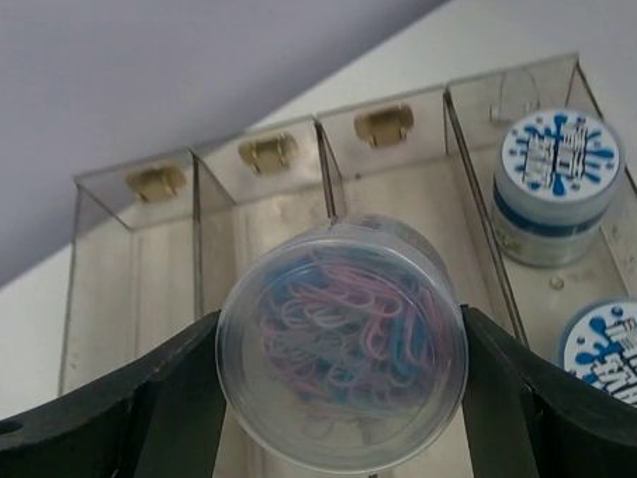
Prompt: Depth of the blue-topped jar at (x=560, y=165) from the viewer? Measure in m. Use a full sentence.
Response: The blue-topped jar at (x=560, y=165) is at a depth of 0.279 meters.

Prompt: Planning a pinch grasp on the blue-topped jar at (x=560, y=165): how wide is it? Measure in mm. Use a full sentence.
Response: To grasp the blue-topped jar at (x=560, y=165), the gripper must open about 60 millimeters.

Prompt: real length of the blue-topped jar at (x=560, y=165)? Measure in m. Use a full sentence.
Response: The true length of the blue-topped jar at (x=560, y=165), not its pixel size, is 0.089 meters.

